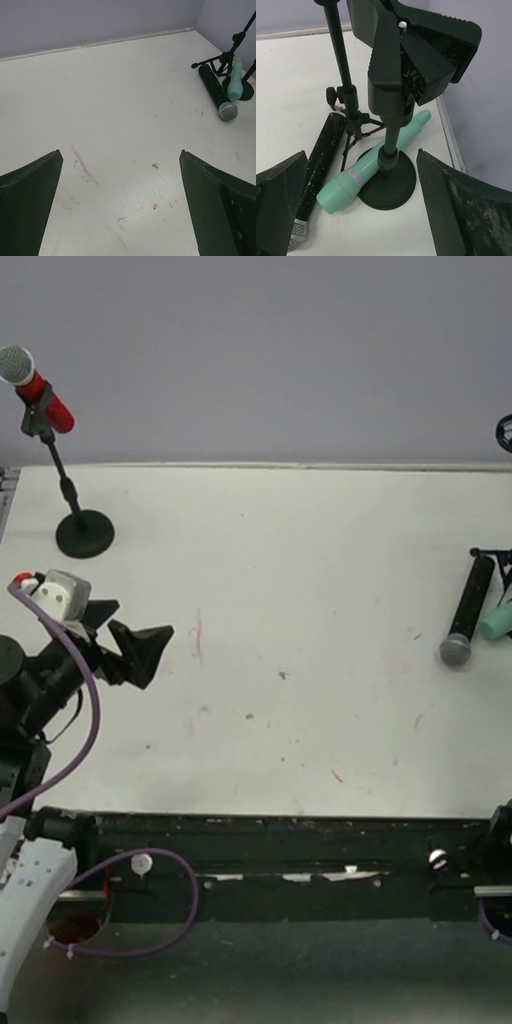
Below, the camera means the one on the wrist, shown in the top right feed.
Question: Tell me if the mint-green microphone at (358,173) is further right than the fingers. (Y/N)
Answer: N

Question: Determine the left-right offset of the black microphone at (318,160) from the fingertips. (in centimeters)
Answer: Close to 7.9 centimeters left.

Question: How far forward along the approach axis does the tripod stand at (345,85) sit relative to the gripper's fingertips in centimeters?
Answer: 10.4 centimeters along the approach axis.

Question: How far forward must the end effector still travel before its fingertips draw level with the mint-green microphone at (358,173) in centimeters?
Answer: Still 7.1 centimeters.

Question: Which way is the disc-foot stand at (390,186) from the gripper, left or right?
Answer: Looks like right.

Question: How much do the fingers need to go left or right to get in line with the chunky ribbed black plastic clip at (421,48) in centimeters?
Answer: 2.7 centimeters right, approximately.

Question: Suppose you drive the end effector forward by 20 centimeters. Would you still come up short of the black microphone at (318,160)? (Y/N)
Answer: N

